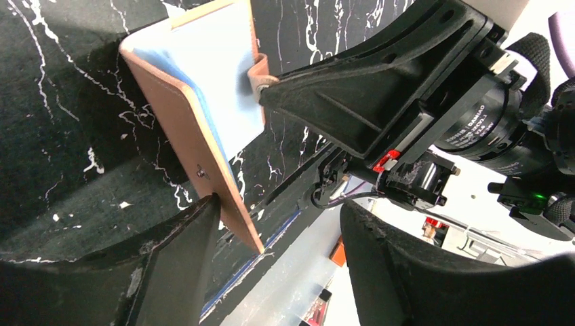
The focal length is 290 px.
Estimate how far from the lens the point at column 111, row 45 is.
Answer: About 13.2 centimetres from the camera.
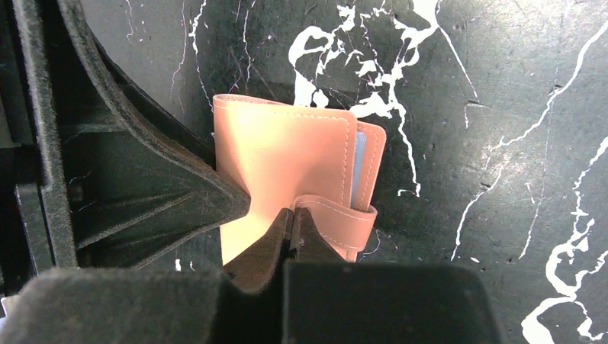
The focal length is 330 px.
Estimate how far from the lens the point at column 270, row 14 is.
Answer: About 14.5 centimetres from the camera.
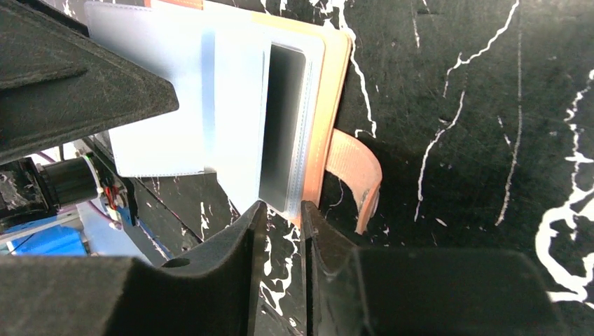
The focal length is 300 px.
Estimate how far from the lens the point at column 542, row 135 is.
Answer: About 9.0 centimetres from the camera.
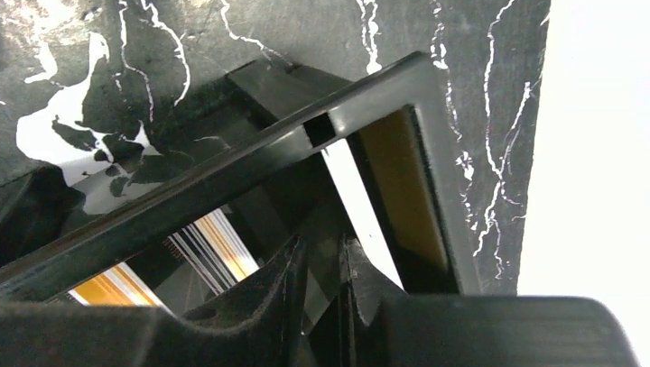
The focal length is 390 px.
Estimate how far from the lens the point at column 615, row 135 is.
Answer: About 23.6 centimetres from the camera.
